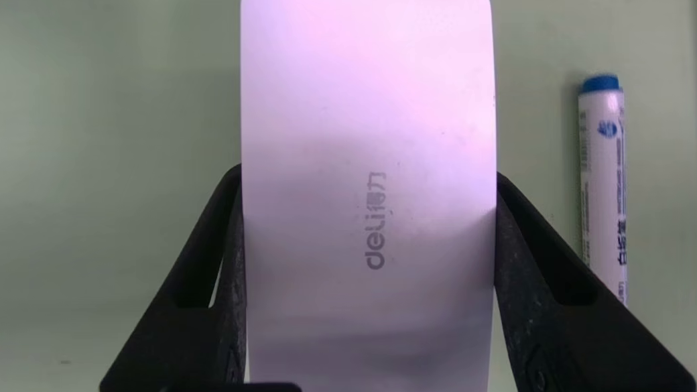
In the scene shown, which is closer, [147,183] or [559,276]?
[559,276]

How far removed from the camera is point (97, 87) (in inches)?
6.65

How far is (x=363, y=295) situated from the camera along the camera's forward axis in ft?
0.384

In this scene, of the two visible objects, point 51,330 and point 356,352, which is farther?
point 51,330

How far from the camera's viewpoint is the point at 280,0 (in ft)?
0.363

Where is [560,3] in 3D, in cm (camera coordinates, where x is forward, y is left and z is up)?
(19.4, -9.4, 8.5)

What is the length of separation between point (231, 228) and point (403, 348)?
2.24 inches

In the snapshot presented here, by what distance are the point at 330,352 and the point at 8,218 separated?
0.144m

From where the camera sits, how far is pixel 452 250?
11.9 centimetres

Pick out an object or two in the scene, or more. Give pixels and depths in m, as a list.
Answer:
- marker [602,187]: 0.183 m

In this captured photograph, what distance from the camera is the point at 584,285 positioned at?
0.304 feet

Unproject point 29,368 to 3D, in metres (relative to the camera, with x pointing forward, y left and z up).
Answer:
(0.169, 0.130, -0.070)

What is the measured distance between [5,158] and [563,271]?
0.655 ft

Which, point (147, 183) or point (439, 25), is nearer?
point (439, 25)

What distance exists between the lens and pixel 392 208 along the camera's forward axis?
0.380 ft

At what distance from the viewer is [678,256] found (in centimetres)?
20.4

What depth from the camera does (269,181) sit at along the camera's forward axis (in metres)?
0.113

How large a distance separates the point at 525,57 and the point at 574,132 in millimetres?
40
